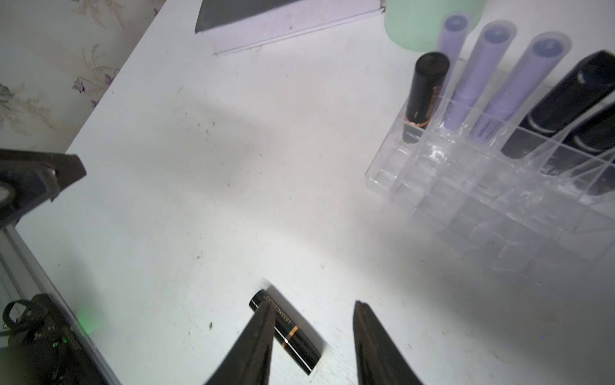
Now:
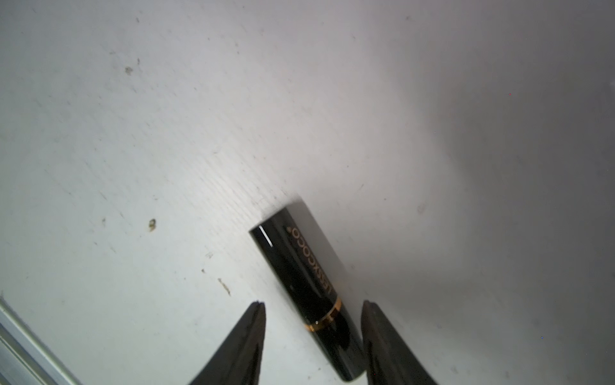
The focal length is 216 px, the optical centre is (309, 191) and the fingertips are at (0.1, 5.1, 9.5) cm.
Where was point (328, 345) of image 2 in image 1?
[293, 351]
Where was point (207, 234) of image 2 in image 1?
[235, 320]
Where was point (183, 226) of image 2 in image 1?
[224, 320]
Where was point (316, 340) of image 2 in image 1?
[286, 349]
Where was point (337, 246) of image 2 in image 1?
[293, 302]
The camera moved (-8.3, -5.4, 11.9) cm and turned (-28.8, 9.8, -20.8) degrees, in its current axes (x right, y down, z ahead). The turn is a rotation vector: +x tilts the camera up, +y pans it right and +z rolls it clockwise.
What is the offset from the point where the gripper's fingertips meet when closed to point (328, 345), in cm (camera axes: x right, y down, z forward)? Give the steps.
Same point in image 1: (293, 351)
Lens distortion: small
Corrected for the turn = (293, 351) rotated by (28.8, -9.8, 20.8) degrees = (231, 206)
Disparity in y = 206 − 345 = -139 px
Pixels from centre = 206 − 191 = 15 px
Depth = (focal length × move down − pixels from centre × move ahead) ÷ disparity = (216 × (-5.4) − 15 × 11.9) ÷ (-139) = (-1166.4 − 178.5) ÷ (-139) = -1344.9 ÷ (-139) = 9.7 cm
Right of the camera ≈ 0.8 cm
Down from the camera ≈ 6.5 cm
Offset = (right, down, depth) − fingertips = (0.8, 6.5, 9.7) − (0.1, 5.1, 9.5) = (0.7, 1.4, 0.2) cm
Between the fingers? maybe
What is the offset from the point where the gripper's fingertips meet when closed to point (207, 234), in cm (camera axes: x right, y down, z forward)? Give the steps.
Same point in image 1: (235, 320)
Lens distortion: small, but non-square pixels can throw off triangulation
Estimated depth ≈ 11.3 cm
Right of the camera ≈ -5.4 cm
Down from the camera ≈ 2.1 cm
Offset = (right, down, depth) − fingertips = (-5.4, 2.1, 11.3) − (0.1, 5.1, 9.5) = (-5.5, -3.0, 1.8) cm
Between the fingers? no
